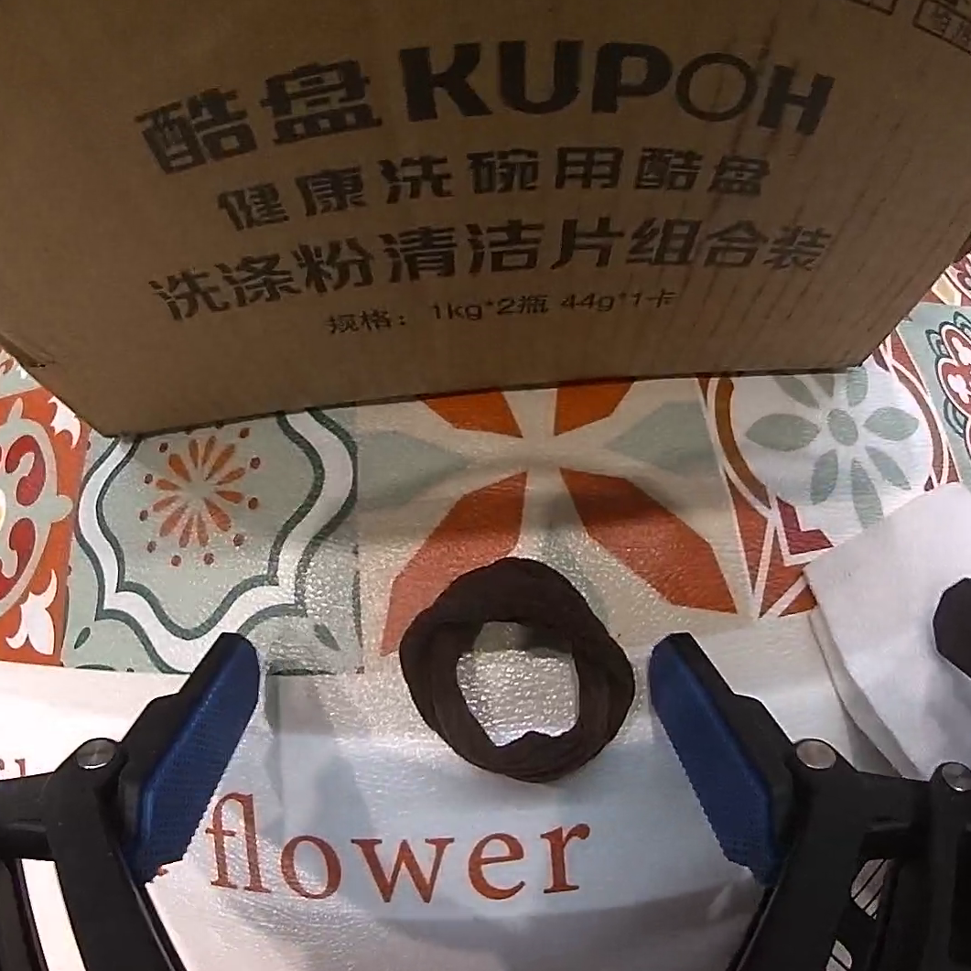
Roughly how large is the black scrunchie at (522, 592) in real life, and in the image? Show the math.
Real span ≈ 4.2 cm
Opposite edges: (446, 743), (590, 607)
Apparent span = √((590 - 446)² + (743 - 607)²) = 198 px
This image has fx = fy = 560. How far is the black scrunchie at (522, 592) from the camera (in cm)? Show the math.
Distance = focal length · real span / apparent span = 560 · 4.2 / 198 = 11.9 cm
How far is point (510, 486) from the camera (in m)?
0.14
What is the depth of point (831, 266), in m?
0.10
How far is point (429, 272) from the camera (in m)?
0.10
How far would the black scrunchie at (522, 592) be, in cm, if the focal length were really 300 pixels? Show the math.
Distance = focal length · real span / apparent span = 300 · 4.2 / 198 = 6.4 cm
